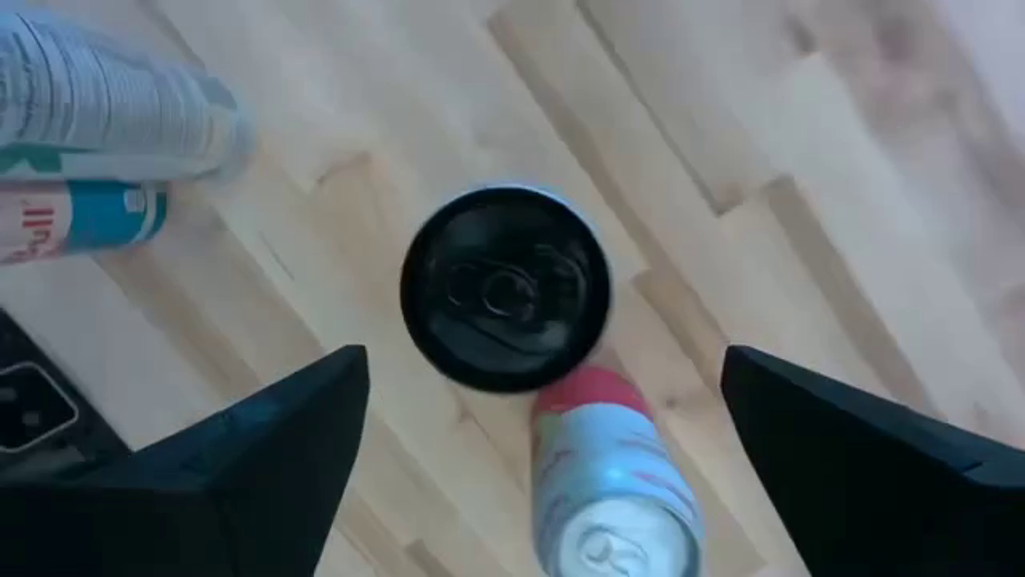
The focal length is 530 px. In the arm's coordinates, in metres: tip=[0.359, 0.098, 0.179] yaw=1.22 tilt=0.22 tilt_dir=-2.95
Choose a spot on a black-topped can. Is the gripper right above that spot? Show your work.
Black-topped can: pixel (505, 289)
Spot straight below the gripper: (563, 338)
Error right in the picture ≈ -0.014 m
Error up in the picture ≈ 0.013 m
Picture right, in the arm's axes = (cos(yaw), sin(yaw)) = (cos(1.22), sin(1.22)) = (0.344, 0.939)
Picture up, in the arm's axes = (-sin(yaw), cos(yaw)) = (-0.939, 0.344)
Move = error right × picture right + error up × picture up = -0.014 × (0.344, 0.939) + 0.013 × (-0.939, 0.344) = (-0.017, -0.009) m
New position = tip + move = (0.359, 0.098) + (-0.017, -0.009) = (0.342, 0.089) m
Distance to move = √((-0.017)² + (-0.009)²) = 0.019 m
Lined up (within 0.02 m)? 0.019 < 0.02, so yes
